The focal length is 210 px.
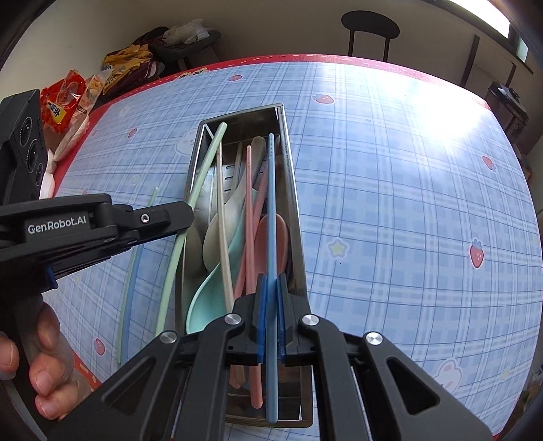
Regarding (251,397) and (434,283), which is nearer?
(251,397)

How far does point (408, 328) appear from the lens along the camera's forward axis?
0.131m

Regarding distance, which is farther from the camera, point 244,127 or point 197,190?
point 244,127

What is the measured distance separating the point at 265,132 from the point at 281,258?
0.504 feet

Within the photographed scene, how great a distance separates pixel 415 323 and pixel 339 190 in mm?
143

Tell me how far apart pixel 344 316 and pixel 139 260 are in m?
0.219

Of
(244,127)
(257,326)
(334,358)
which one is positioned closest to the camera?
(334,358)

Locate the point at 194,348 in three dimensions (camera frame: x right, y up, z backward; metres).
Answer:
(-0.029, -0.047, -0.066)

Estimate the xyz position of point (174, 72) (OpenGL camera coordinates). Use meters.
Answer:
(-0.473, 0.762, -0.746)

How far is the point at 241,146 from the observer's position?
0.752ft

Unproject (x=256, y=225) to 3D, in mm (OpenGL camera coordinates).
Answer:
(-11, 0, -163)

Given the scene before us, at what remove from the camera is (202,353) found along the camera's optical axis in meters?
0.057

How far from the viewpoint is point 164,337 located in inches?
2.49

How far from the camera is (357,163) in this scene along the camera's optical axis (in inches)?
7.79

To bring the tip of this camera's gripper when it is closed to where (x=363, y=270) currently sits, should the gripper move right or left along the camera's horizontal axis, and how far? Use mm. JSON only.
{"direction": "right", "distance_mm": 77}

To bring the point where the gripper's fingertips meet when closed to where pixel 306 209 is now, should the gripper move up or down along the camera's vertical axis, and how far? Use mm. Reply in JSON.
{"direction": "up", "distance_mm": 51}

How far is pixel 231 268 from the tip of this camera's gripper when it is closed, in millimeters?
39

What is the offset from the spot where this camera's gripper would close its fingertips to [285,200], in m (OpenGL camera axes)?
(0.011, 0.056, -0.029)

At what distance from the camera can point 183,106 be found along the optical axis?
1.011ft

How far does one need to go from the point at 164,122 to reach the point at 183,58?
0.837 metres

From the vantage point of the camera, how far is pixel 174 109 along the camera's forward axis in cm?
31.1

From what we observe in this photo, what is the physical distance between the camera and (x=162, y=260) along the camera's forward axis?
0.199 meters

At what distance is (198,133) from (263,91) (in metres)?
0.148

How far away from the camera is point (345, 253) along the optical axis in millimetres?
168

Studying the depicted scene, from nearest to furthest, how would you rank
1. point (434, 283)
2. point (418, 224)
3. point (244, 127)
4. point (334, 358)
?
point (334, 358) < point (434, 283) < point (418, 224) < point (244, 127)

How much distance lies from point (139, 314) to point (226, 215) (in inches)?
5.86

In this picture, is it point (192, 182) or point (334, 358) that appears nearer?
point (334, 358)
